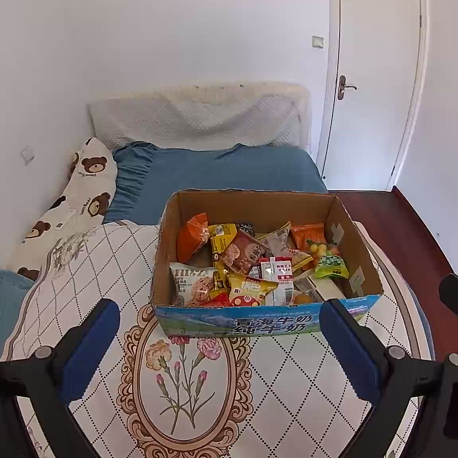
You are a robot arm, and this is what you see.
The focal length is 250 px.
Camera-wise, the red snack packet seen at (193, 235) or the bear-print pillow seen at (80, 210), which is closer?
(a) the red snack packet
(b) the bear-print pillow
a
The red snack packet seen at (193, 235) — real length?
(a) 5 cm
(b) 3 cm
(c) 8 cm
c
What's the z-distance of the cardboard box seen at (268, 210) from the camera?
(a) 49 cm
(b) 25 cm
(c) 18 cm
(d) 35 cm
a
